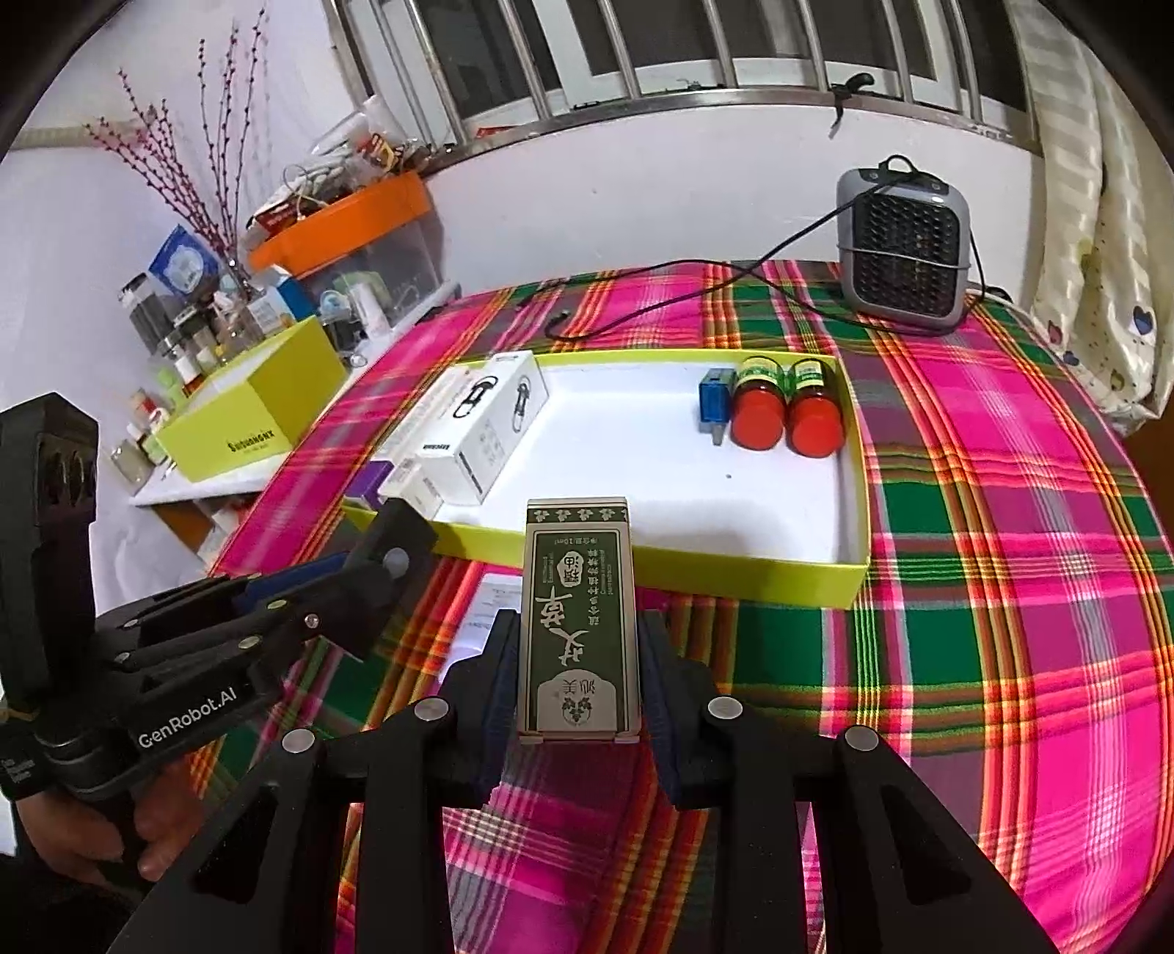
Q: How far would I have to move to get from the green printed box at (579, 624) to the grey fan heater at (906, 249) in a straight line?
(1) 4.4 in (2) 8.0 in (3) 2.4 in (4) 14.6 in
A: 4
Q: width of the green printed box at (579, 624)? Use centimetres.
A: 2.9 cm.
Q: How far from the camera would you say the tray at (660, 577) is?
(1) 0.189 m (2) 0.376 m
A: 1
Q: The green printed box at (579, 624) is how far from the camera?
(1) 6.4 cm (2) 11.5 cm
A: 2
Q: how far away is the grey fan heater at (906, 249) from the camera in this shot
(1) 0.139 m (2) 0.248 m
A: 2
